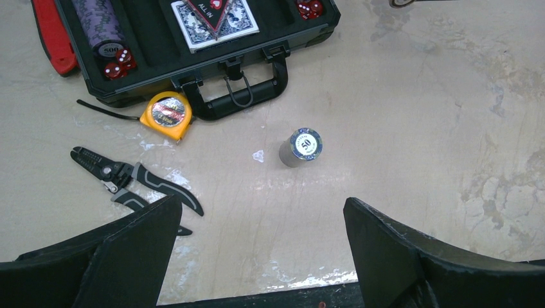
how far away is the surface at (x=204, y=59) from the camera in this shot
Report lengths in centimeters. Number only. 33.6
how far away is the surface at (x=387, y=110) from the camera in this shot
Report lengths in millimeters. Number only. 431
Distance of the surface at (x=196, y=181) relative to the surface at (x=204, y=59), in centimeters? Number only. 15.5
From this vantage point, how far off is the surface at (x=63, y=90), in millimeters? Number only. 352
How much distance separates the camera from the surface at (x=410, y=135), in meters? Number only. 0.431
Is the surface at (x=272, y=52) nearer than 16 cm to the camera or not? no
